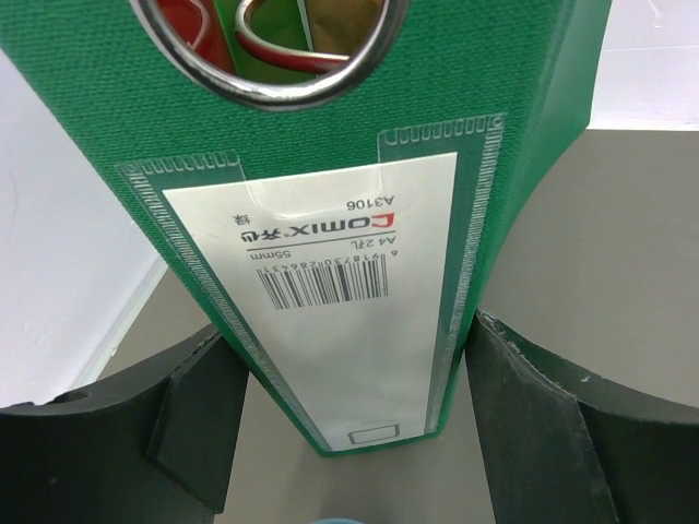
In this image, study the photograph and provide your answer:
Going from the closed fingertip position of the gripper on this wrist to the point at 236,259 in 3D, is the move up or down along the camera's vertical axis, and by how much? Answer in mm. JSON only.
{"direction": "up", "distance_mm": 20}

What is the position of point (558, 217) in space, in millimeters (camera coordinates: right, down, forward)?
(145, -32, 301)

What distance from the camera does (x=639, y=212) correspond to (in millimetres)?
290

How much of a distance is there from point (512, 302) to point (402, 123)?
0.752 feet

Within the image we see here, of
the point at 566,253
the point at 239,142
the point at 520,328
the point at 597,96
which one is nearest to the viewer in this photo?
the point at 239,142

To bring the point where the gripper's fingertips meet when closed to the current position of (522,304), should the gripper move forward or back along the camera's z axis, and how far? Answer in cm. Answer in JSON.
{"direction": "forward", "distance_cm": 11.7}

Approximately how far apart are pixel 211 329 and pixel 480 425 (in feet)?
0.271

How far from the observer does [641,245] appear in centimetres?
27.4

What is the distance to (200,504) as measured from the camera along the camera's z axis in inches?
3.91

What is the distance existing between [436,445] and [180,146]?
8.37 inches

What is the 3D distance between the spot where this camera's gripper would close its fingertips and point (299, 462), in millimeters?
130

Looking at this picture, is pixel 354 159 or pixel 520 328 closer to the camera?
pixel 354 159

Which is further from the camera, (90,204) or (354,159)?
(90,204)

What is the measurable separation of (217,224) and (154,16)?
0.111 feet

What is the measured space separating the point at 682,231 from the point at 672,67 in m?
0.122

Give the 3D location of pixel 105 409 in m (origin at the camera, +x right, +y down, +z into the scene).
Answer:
(-0.038, 0.022, 0.064)

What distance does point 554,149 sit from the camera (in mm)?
332

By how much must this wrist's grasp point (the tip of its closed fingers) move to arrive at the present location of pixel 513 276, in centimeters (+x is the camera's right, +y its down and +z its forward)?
(10.3, -1.0, 13.1)

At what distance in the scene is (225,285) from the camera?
0.291 feet

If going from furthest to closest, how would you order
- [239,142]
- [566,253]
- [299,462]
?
[566,253] → [299,462] → [239,142]

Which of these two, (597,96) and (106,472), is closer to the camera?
(106,472)

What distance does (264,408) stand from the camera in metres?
0.259

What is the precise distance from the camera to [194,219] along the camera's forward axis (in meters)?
0.074

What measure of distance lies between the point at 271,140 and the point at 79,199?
34.4 cm

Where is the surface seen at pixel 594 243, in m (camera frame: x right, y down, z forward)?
(0.160, -0.013, 0.282)

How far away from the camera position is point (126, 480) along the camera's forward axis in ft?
0.228

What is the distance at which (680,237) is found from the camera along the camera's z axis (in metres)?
0.273
